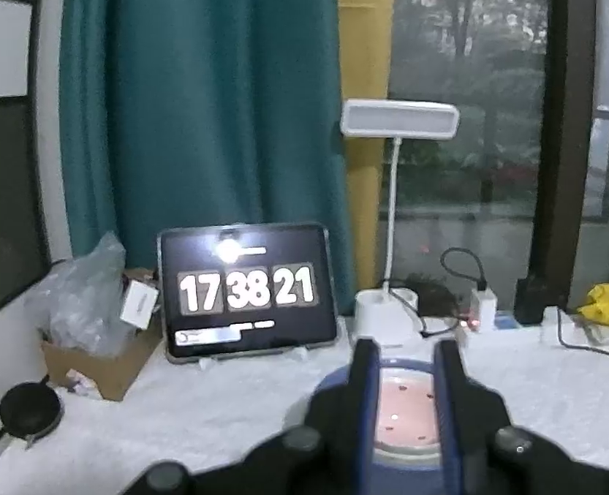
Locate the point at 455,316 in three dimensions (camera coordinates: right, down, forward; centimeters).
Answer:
(23.8, 11.1, 68.2)

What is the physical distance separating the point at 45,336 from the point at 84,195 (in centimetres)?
22.0

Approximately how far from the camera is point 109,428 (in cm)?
46.4

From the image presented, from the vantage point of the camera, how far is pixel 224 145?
2.092ft

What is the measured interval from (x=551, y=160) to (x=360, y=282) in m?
0.410

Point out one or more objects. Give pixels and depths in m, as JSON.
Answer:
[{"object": "blue bowl", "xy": [405, 483], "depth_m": 0.301}, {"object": "pink plate", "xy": [406, 408], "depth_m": 0.402}]

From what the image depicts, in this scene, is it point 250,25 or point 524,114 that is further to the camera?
point 524,114

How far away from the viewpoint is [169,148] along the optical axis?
0.627 metres

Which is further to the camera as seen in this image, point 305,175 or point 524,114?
point 524,114

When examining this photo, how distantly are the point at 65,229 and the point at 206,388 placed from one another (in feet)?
1.030

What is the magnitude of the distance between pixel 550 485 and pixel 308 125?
0.572 metres

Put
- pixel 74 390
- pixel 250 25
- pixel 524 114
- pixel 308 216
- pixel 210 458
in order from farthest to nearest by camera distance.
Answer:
pixel 524 114 → pixel 308 216 → pixel 250 25 → pixel 74 390 → pixel 210 458

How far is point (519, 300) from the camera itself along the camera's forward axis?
0.630 metres

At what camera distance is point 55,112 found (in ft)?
1.812

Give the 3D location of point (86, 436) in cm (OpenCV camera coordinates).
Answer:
(-26.3, 21.2, 44.4)

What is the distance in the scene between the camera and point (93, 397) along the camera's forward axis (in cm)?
51.0

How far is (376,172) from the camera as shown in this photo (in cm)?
62.6

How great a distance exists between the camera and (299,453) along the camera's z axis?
0.256 feet
